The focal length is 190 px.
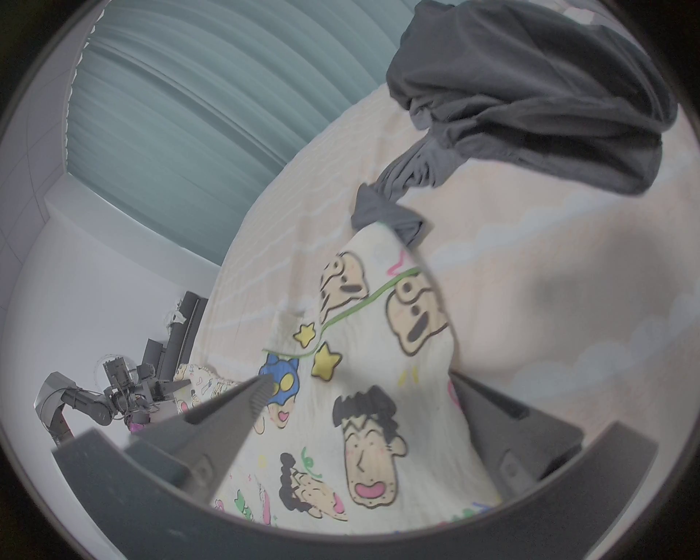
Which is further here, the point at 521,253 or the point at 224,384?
the point at 224,384

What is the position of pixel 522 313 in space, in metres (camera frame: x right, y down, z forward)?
(0.077, 0.015, 0.065)

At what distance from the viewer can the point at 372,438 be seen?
0.074m

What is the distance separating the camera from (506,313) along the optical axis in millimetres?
70

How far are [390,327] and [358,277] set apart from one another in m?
0.037

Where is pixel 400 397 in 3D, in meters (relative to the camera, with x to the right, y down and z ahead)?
(0.023, 0.052, 0.074)

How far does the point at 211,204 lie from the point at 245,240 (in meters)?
1.227

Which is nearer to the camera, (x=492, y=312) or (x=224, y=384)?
(x=492, y=312)

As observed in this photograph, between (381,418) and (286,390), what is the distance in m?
0.076

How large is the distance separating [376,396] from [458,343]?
47 mm

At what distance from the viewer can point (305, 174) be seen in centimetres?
45.1

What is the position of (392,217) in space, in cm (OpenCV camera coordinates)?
(3.0, -4.4, 12.8)

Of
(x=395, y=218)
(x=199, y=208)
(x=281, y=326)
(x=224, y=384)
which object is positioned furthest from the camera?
(x=199, y=208)

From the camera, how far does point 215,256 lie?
1.955 meters

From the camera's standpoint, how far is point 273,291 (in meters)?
0.249

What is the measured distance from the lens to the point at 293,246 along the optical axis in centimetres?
26.3

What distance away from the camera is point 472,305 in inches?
3.25

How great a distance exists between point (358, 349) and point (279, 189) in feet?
2.372

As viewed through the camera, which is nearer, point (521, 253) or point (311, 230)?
point (521, 253)

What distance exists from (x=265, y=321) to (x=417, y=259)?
19.7 cm

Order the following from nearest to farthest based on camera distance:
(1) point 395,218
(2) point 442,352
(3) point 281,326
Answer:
(2) point 442,352 < (1) point 395,218 < (3) point 281,326

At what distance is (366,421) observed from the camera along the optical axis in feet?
0.262

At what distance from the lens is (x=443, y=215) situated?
0.383ft
